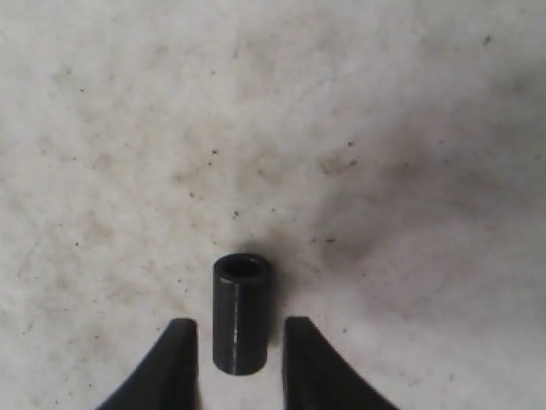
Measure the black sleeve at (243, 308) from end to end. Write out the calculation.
True size ≈ 3.8 cm
Endpoints: (243, 253), (243, 375)
Size in the image = 375 - 253 = 122 px
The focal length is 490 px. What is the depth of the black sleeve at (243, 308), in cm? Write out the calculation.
Depth = focal length × true size / size in the image = 490 × 3.8 / 122 = 15.3 cm
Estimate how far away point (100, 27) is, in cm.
14.6
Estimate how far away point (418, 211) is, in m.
0.12
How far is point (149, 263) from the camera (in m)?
0.17
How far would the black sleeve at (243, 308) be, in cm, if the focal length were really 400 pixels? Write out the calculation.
Depth = focal length × true size / size in the image = 400 × 3.8 / 122 = 12.5 cm
